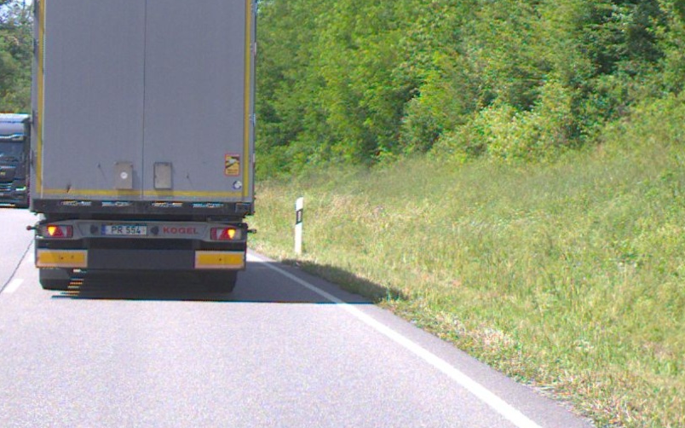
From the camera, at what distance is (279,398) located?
1953 centimetres

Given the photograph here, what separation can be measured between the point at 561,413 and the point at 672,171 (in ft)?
104

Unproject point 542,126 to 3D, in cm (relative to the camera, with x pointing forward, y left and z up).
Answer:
(7158, -489, 212)

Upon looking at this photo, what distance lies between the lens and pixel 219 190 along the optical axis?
106ft

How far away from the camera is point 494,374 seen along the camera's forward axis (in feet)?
72.1

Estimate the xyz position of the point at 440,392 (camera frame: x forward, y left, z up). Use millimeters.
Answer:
(19914, -663, -1207)

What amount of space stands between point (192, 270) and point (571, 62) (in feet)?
131

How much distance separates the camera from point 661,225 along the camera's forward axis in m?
40.8

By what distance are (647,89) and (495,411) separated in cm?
4717

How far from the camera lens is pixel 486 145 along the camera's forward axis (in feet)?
259

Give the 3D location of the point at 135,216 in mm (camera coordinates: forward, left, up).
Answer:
(35804, 2538, -24)

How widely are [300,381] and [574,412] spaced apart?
8.62 ft

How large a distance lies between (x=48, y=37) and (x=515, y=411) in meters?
14.7

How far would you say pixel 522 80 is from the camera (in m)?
73.3

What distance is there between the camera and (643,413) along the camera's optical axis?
708 inches

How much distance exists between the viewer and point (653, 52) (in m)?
66.3

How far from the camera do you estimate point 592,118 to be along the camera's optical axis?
6614 cm

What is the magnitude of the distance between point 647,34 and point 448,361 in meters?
43.6
